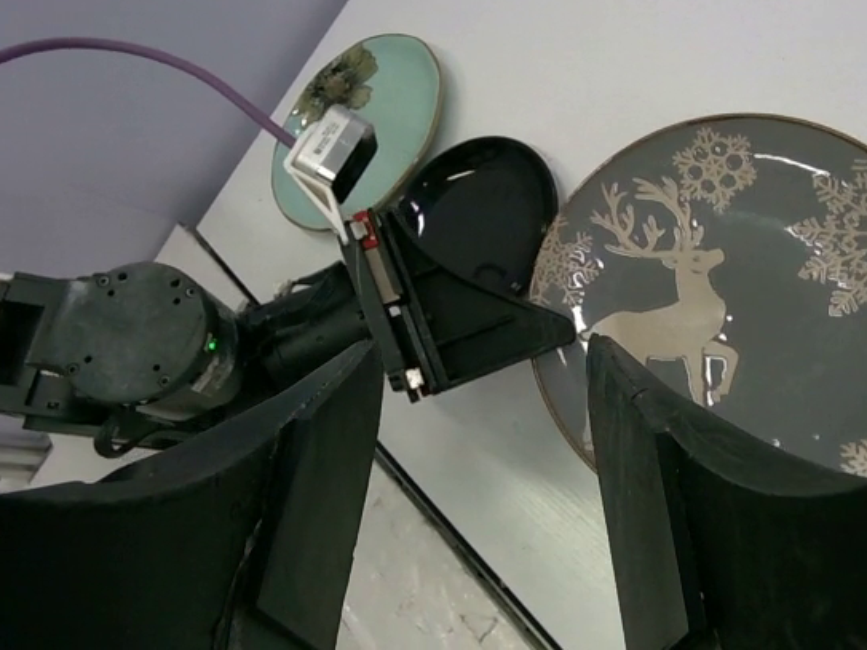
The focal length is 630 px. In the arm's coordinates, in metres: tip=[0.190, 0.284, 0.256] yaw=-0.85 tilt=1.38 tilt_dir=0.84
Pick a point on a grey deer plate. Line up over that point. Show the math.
Grey deer plate: at (756, 254)
Spot straight below the gripper: (726, 484)
Error right in the picture ≈ 0.039 m
Error up in the picture ≈ 0.113 m
Picture right, in the arm's axes = (cos(yaw), sin(yaw)) = (cos(-0.85), sin(-0.85)) = (0.660, -0.751)
Picture up, in the arm's axes = (-sin(yaw), cos(yaw)) = (0.751, 0.660)
Move = error right · picture right + error up · picture up = 0.039 · (0.660, -0.751) + 0.113 · (0.751, 0.660) = (0.111, 0.045) m
New position = tip + move = (0.190, 0.284) + (0.111, 0.045) = (0.301, 0.329) m
Length of the move = √(0.111² + 0.045²) = 0.120 m
Lined up to begin with (within 0.02 m)? 0.120 ≥ 0.02, so no
